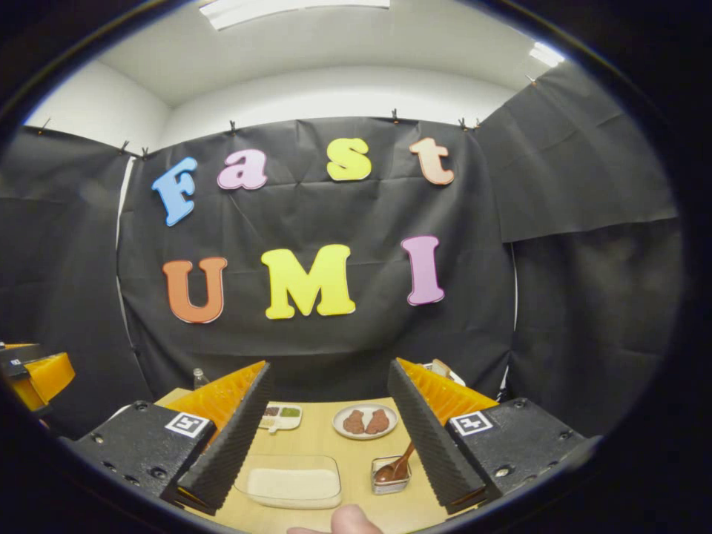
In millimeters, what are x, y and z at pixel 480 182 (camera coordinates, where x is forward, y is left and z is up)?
(1077, -676, 502)

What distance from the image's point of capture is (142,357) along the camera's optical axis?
0.707 m

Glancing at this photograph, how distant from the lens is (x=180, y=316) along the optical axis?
2.617 feet

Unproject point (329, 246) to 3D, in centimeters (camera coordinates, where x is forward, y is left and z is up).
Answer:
(98.0, 10.7, 9.5)

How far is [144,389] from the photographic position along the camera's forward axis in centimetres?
65.8

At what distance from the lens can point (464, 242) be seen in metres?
1.028

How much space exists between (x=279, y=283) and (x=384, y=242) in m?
0.476

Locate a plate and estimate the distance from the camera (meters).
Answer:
[366,421], 0.610 meters

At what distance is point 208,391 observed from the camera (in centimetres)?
8.7

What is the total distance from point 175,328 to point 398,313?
968 mm

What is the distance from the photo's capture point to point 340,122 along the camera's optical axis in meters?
1.059

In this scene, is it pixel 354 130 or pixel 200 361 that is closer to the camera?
pixel 200 361

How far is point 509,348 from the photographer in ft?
3.172

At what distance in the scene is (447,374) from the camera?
0.615 meters

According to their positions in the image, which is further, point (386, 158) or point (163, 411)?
point (386, 158)

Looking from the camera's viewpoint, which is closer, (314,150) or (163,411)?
(163,411)

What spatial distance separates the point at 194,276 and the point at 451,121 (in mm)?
1769

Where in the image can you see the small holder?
(390,478)

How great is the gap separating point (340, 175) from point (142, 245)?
3.214 feet
